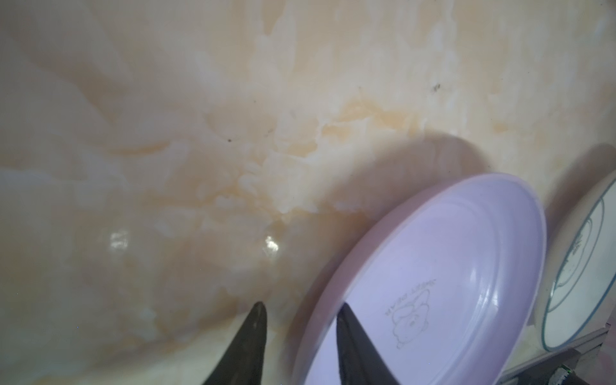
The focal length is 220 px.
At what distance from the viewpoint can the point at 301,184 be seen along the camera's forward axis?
3.80 inches

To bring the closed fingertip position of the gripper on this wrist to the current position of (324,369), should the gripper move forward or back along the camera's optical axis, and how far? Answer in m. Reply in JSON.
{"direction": "forward", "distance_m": 0.029}

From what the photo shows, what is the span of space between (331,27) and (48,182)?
0.108 m

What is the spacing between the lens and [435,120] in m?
0.120

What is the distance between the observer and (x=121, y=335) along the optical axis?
82 mm

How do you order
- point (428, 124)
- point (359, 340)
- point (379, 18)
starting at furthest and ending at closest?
point (428, 124)
point (379, 18)
point (359, 340)

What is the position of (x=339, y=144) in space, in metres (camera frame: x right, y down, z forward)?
(0.018, -0.021, 0.099)

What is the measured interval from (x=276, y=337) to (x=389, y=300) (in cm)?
7.3

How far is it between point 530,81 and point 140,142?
229mm

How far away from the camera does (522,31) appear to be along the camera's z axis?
0.131 metres

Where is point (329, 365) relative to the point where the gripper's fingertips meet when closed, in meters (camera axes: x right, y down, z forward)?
(0.018, 0.042, 0.029)

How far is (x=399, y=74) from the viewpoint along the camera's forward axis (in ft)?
0.340

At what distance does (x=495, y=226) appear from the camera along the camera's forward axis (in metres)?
0.146

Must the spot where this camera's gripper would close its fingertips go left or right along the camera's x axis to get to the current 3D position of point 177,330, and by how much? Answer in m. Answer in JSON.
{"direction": "left", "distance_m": 0.050}

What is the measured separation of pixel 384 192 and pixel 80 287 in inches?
5.20

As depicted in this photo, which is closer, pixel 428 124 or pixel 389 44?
pixel 389 44

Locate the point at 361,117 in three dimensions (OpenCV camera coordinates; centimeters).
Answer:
(2.9, -3.3, 10.1)

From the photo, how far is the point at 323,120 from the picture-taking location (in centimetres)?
9.4

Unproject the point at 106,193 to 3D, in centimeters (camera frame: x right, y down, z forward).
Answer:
(-6.3, 0.0, 7.0)

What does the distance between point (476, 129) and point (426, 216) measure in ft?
0.209

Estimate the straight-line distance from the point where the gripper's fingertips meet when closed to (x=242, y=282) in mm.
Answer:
28

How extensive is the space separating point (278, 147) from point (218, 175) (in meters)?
0.026

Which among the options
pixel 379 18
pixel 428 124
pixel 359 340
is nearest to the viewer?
pixel 359 340

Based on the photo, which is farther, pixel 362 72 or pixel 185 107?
pixel 362 72

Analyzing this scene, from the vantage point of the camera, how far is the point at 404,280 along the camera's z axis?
0.135 meters

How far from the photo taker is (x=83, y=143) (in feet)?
0.214
